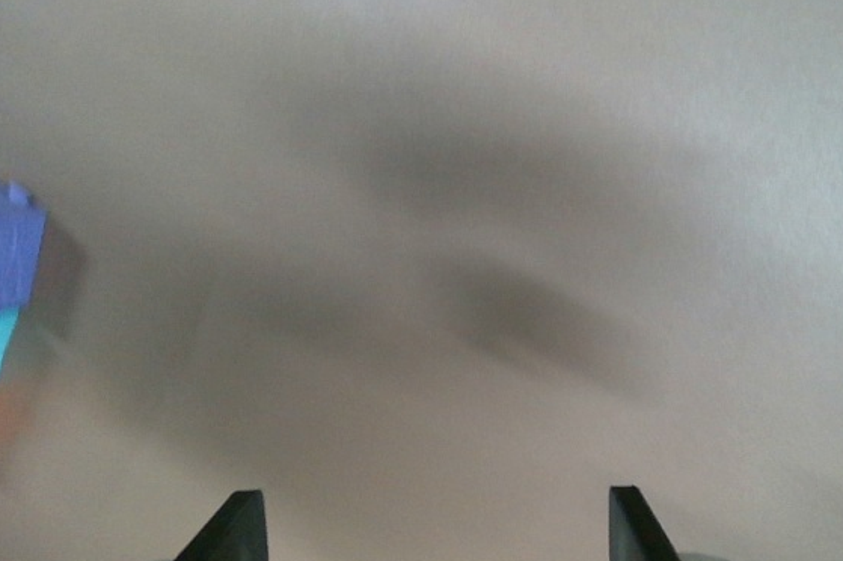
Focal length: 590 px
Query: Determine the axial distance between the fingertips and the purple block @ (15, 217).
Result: 14.9 cm
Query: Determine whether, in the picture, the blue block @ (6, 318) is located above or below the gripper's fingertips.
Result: above
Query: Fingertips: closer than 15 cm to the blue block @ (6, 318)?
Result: nope
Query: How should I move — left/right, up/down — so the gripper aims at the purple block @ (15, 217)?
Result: 22.8 cm left and 7.8 cm up
